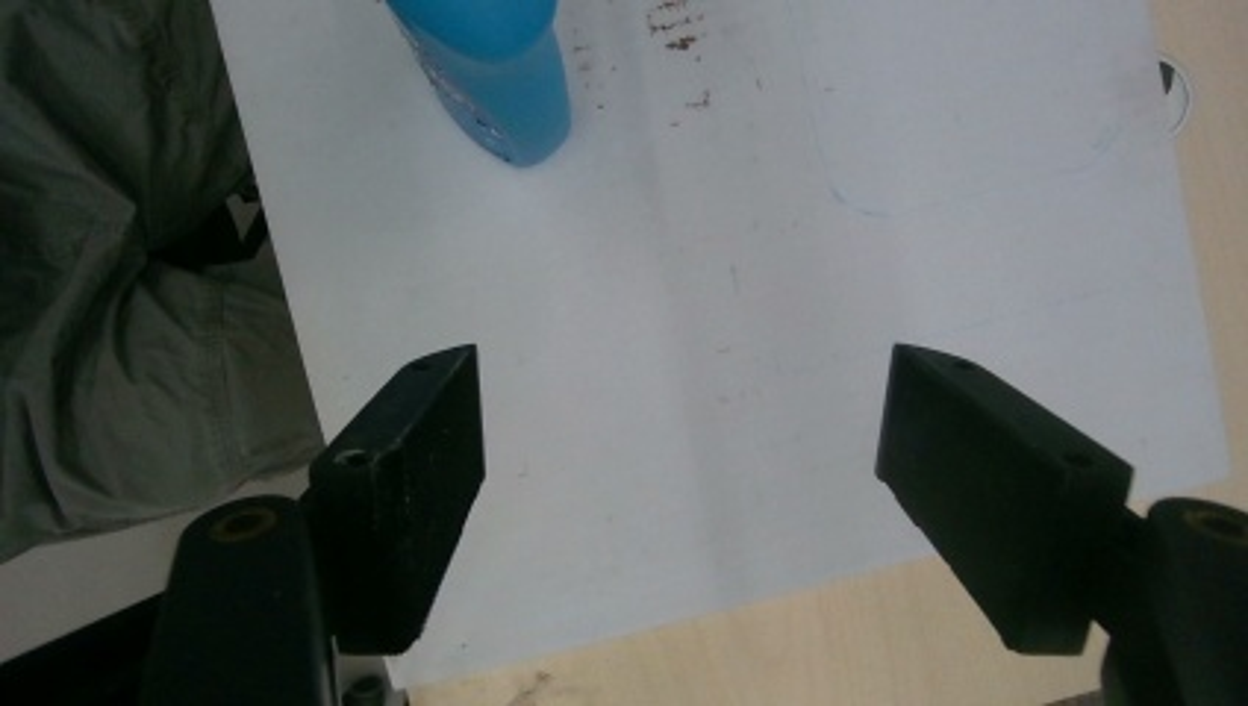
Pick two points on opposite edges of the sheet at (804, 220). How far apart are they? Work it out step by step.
Actual size ≈ 49.8 cm
Endpoints: (303, 346), (1171, 129)
Size in pixels = √((1171 - 303)² + (346 - 129)²) = 895 px
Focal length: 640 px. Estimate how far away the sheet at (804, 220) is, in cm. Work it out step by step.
Distance = focal length × actual size / size in pixels = 640 × 49.8 / 895 = 35.6 cm
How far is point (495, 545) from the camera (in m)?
0.351
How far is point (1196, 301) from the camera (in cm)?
36.4
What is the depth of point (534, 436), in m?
0.349
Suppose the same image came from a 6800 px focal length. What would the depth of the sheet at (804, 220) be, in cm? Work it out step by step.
Distance = focal length × actual size / size in pixels = 6800 × 49.8 / 895 = 378.4 cm
